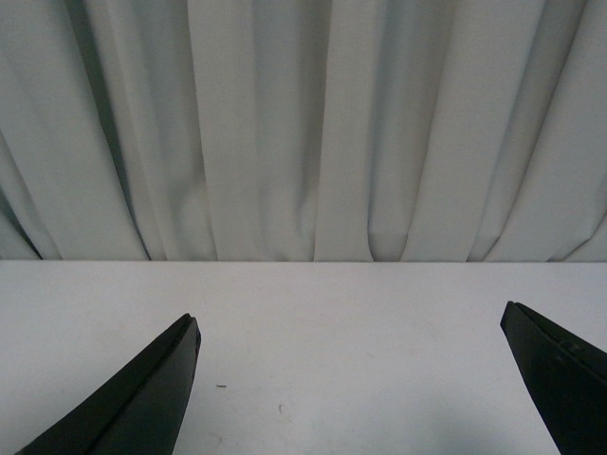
(1) Which is nearer to the camera, would you say: the bare white table at (313,314) or point (225,15)? Reply in plain English. Answer "not visible" if you can't see it.
Solution: Of the bare white table at (313,314) and point (225,15), the lower depth value goes to point (225,15).
(2) What distance separates point (20,207) from the camera? A rough figure will do. Reply in plain English.
Solution: The range from the camera to point (20,207) is 518 mm.
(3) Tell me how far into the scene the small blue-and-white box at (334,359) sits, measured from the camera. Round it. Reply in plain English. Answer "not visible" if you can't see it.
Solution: not visible
